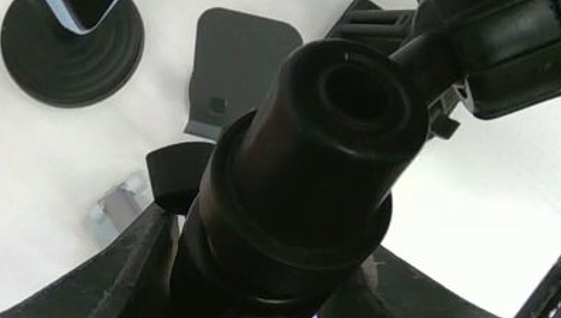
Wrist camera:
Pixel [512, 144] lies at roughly 483 mm from the camera.
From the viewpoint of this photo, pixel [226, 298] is 110 mm away.
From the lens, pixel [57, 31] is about 459 mm away.
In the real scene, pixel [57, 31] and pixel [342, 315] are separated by 423 mm, point to point.
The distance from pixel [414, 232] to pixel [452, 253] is 32 mm.
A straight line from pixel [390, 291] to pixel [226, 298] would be 33 mm long.
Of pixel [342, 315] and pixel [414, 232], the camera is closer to pixel [342, 315].
